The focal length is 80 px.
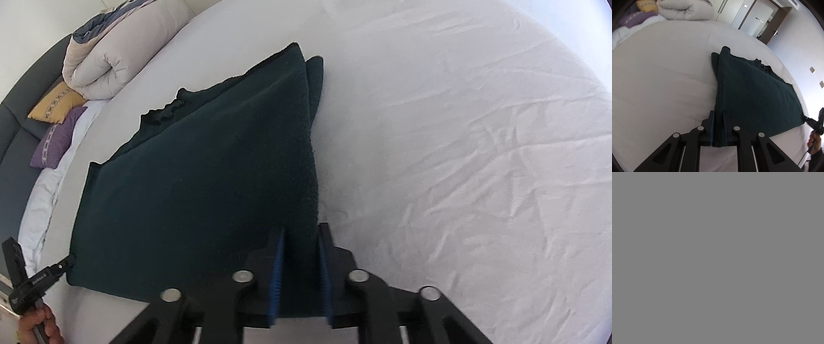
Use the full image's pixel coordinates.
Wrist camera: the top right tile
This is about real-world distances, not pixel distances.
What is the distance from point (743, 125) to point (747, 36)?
39.35 inches

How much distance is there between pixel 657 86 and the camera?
13.7 centimetres

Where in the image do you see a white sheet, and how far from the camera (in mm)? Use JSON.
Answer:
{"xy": [665, 86], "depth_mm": 143}

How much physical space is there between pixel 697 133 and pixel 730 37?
569mm

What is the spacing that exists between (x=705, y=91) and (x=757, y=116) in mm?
121

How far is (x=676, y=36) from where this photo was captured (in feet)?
0.920

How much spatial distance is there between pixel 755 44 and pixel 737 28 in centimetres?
210.6

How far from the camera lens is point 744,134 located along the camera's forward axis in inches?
2.63

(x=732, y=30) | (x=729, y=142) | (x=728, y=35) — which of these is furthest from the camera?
(x=732, y=30)

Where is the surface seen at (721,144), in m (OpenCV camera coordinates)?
(0.006, 0.080, 0.099)

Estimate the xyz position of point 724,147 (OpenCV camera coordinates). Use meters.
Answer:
(0.013, 0.105, 0.118)

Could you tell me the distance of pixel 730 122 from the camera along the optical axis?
9.0 centimetres

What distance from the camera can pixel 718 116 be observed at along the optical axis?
118 mm

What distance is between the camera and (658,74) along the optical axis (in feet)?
0.500

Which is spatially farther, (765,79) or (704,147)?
(765,79)

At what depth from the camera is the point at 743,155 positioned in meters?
0.042

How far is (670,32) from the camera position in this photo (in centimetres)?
30.3

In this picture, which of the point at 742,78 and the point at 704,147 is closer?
the point at 704,147
